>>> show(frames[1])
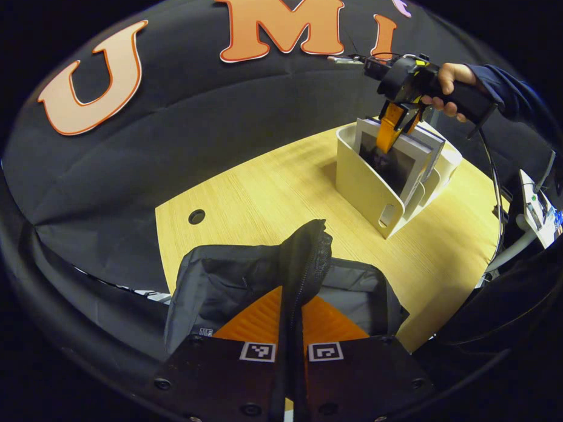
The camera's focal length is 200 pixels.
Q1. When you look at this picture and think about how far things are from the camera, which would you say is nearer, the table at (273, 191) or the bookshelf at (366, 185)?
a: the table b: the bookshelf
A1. b

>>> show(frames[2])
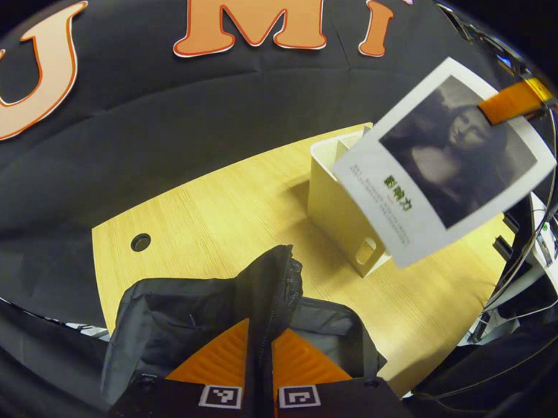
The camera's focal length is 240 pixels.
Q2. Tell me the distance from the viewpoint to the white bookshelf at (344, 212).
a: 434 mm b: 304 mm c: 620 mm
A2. a

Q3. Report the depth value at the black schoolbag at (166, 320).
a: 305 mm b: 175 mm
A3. a

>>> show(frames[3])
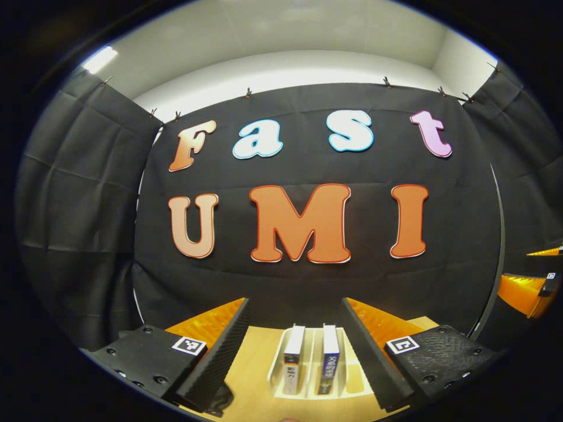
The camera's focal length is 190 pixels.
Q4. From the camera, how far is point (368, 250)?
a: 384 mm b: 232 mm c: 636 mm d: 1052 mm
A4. c

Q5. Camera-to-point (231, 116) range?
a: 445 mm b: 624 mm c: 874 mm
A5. c

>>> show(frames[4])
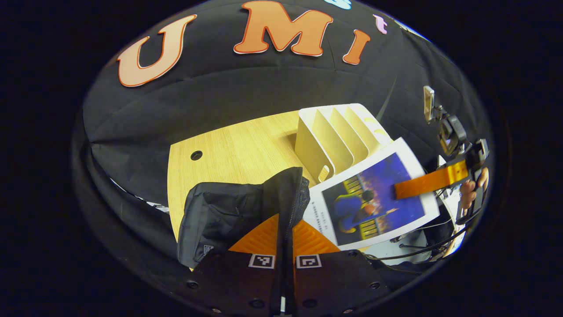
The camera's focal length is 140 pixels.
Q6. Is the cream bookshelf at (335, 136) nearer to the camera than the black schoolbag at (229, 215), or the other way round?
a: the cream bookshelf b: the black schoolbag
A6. b

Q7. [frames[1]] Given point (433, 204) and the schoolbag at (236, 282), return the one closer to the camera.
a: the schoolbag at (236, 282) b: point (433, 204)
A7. a

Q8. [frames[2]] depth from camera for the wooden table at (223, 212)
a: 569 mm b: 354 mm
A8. a

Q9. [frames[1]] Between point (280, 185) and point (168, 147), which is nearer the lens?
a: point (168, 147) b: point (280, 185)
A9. a

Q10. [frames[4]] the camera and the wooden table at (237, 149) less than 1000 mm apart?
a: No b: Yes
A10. b

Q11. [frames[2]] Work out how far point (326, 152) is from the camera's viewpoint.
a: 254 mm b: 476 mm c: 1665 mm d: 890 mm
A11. b

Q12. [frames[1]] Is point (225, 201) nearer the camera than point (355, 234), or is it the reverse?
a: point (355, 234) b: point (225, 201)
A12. a

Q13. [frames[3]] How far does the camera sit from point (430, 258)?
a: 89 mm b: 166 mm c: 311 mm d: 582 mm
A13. d

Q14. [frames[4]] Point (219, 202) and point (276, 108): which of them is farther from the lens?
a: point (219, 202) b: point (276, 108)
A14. b

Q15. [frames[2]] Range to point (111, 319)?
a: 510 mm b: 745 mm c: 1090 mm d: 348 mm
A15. d

